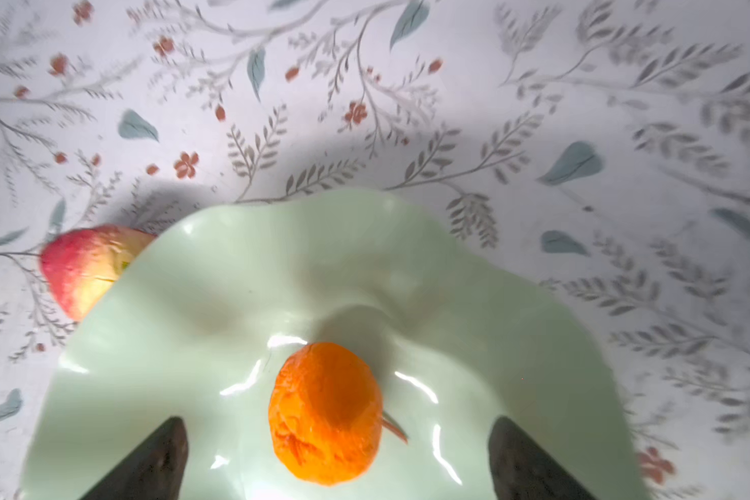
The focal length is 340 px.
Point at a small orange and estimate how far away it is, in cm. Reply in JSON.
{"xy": [329, 422], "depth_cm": 12.6}
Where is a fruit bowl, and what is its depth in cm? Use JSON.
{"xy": [342, 267], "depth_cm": 15.0}
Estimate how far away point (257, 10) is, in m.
0.218
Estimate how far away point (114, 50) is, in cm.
23.2
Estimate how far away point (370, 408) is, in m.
0.133
